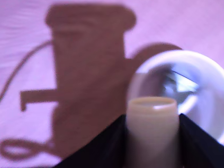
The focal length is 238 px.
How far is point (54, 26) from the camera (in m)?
0.261
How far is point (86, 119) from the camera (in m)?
0.249
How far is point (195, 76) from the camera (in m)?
0.223
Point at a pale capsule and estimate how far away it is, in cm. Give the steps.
Location: (151, 143)
Endpoints: (126, 145), (179, 145)
Apparent size = 179 - 126 = 53 px
Physical size ≈ 2.4 cm
Depth = focal length × physical size / apparent size = 238 × 2.4 / 53 = 10.8 cm
